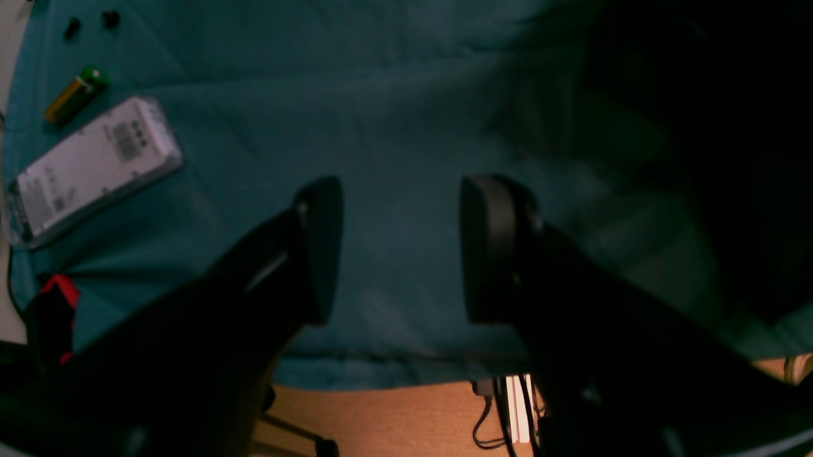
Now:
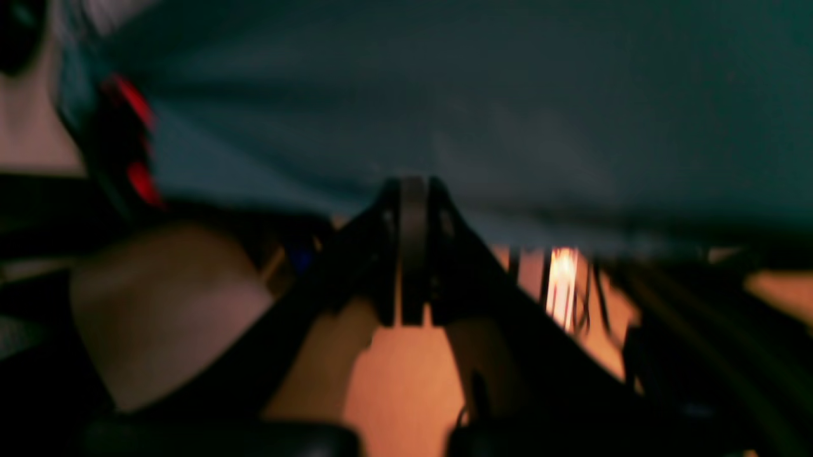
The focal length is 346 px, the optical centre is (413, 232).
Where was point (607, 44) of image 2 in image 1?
[393, 245]
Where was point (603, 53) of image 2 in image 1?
[392, 251]
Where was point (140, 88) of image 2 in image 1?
[76, 280]
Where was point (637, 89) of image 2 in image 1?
[416, 273]
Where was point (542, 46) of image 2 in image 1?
[354, 247]
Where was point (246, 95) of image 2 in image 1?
[157, 284]
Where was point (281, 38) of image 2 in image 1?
[184, 244]
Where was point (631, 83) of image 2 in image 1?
[412, 269]
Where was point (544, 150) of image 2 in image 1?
[366, 316]
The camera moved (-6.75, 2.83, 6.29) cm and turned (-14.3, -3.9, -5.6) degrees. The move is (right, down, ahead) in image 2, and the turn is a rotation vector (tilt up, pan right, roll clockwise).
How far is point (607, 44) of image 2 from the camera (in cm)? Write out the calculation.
In image 1: (393, 245)
Lens distortion: small
Without the rotation = (393, 245) rotated by (14.3, 3.9, 5.6) degrees = (420, 157)
Disparity in x = 420 − 607 = -187 px
Pixels from centre = 420 − 413 = 7 px
Depth = (focal length × move right − pixels from centre × move ahead) / disparity = (346 × (-6.75) − 7 × 6.29) / (-187) = (-2335.5 − 44.03) / (-187) = -2379.53 / (-187) = 12.7 cm
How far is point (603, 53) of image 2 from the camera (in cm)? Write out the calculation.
In image 1: (392, 251)
Lens distortion: small
Without the rotation = (392, 251) rotated by (14.3, 3.9, 5.6) degrees = (418, 163)
Disparity in x = 418 − 603 = -185 px
Pixels from centre = 418 − 413 = 5 px
Depth = (focal length × move right − pixels from centre × move ahead) / disparity = (346 × (-6.75) − 5 × 6.29) / (-185) = (-2335.5 − 31.45) / (-185) = -2366.95 / (-185) = 12.8 cm
